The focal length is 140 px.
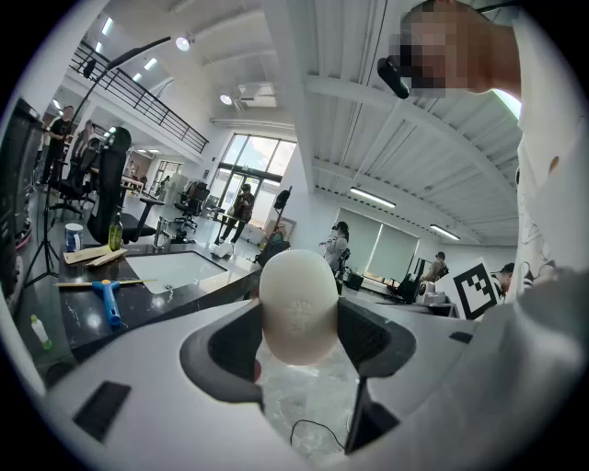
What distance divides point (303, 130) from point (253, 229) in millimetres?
3518

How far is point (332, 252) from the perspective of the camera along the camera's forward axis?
222.9 centimetres

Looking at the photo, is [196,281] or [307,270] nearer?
[307,270]

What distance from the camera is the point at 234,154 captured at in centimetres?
573.1

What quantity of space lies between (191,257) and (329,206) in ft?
15.46

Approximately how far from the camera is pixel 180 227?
2.60 m

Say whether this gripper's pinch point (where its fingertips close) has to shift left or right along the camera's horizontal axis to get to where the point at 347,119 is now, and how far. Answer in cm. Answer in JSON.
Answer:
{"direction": "right", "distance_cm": 72.0}

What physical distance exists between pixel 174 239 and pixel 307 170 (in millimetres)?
3112

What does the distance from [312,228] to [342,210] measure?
133.2 centimetres

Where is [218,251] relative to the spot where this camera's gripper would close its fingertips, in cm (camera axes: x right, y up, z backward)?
(-53.0, -7.2, -74.3)

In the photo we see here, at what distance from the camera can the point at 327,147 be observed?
2.43 metres

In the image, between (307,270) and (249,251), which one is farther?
(249,251)

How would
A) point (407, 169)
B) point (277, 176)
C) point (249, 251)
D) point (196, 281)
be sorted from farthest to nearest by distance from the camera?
1. point (277, 176)
2. point (249, 251)
3. point (407, 169)
4. point (196, 281)

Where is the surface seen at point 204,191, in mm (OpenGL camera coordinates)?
(-2254, 1012, -2976)

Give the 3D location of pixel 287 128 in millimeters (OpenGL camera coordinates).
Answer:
(-369, 4261, -4859)

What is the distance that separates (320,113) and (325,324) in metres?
2.42

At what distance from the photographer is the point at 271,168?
216.71 inches

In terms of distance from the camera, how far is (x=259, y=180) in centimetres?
554.9

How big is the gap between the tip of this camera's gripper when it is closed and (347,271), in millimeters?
4909

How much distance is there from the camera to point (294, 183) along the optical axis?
502.6 cm

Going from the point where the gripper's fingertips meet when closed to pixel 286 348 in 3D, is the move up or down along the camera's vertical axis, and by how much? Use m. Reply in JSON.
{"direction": "down", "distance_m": 0.031}

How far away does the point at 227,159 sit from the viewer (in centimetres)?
574.9

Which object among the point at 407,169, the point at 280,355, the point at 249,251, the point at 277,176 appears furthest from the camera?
the point at 277,176

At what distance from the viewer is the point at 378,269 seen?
15.518ft

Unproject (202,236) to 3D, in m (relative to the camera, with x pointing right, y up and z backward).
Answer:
(-2.178, -0.091, -2.838)

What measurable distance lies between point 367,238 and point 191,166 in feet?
28.26
